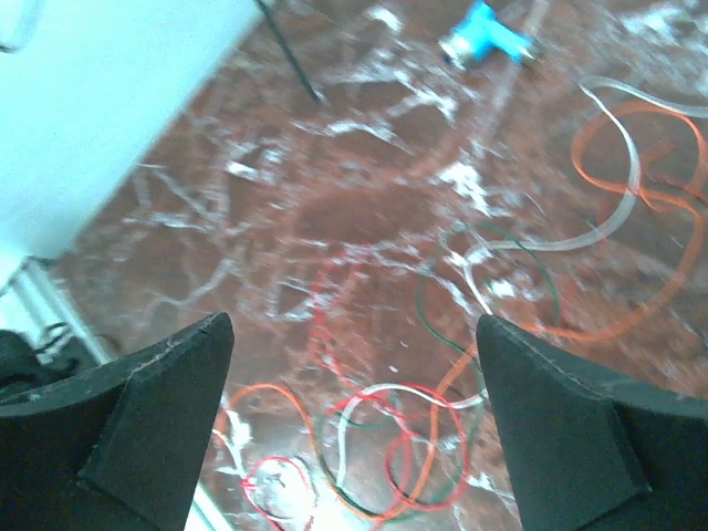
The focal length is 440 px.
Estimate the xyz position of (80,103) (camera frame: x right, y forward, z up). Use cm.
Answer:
(-40.4, 62.7, 24.1)

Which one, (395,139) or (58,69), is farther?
(58,69)

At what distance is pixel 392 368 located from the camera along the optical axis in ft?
1.316

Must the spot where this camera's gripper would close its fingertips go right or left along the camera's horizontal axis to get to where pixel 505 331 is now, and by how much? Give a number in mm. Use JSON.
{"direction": "right", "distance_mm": 47}

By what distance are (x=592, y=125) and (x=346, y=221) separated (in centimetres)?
26.4

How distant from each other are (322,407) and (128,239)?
39.2 cm

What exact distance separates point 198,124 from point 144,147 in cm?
11.9

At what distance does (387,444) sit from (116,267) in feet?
1.475

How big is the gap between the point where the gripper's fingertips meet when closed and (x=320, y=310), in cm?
30.7

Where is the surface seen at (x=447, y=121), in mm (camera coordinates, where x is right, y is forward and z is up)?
(102, 485, 166)

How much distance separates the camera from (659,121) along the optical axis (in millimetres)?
396

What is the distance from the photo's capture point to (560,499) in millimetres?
87

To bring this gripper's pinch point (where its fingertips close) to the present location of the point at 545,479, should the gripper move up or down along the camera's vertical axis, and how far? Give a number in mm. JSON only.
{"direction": "down", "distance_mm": 28}

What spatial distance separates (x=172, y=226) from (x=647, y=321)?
55.0cm

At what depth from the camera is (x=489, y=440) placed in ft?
1.144

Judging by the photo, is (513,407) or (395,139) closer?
(513,407)

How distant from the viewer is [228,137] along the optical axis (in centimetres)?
61.5

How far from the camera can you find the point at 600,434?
0.073 metres

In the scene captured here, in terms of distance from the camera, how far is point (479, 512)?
33.2 cm

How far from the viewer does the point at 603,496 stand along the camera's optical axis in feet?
0.236

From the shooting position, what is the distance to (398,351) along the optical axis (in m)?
0.406

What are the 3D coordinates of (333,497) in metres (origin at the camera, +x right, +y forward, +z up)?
(-0.020, 0.377, -0.200)

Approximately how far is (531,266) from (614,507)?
342 mm

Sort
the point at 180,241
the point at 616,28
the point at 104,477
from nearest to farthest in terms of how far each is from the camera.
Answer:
the point at 104,477, the point at 616,28, the point at 180,241

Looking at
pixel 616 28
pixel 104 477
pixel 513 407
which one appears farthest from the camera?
pixel 616 28

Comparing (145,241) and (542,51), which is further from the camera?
(145,241)

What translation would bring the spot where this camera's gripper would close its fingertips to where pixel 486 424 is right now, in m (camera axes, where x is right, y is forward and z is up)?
(0.112, 0.206, -0.110)
